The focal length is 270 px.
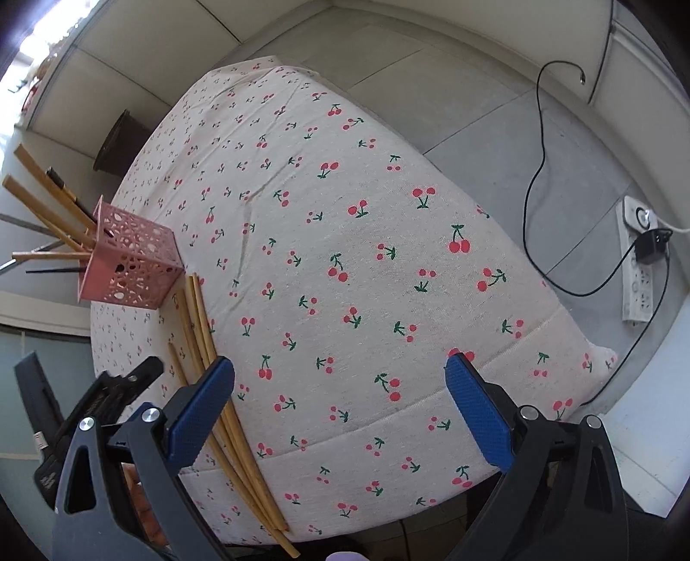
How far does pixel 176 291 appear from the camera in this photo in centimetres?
23.6

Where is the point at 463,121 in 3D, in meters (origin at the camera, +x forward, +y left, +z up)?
(0.408, -0.242, 0.322)

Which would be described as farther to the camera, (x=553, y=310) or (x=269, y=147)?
(x=269, y=147)

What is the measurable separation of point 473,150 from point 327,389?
0.462 m

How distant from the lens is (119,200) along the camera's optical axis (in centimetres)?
36.8

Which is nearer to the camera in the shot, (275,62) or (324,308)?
(324,308)

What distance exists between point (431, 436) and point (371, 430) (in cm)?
3.6

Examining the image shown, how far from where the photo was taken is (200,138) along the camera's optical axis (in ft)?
0.879

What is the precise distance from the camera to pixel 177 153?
0.917 ft

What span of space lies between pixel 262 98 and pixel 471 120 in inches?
15.62

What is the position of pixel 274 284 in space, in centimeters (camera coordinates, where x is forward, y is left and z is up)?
(18.6, 4.7, 0.1)

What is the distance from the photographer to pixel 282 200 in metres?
0.197

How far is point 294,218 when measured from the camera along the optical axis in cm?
18.9

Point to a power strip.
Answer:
[638,268]

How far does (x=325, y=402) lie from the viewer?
157mm

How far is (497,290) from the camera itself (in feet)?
0.419

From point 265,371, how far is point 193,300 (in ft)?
0.334

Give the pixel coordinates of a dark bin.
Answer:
(117, 147)

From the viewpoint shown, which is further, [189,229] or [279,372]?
[189,229]
